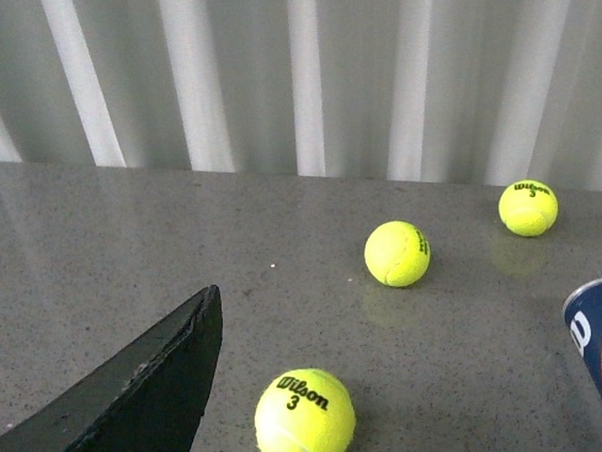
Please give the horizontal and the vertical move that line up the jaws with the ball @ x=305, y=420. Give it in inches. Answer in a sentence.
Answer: Translate 2.1 inches to the left and 8.1 inches down.
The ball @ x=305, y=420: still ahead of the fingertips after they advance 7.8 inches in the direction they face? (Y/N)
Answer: N
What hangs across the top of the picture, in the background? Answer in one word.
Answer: Curtain
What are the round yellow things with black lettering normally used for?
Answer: Playing tennis
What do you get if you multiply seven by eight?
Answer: Fifty-six
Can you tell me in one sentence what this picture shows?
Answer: Three yellow tennis balls sit on a speckled grey surface in front of a pale curtain, with part of a dark blue object at the right edge and a black gripper finger at the lower left.
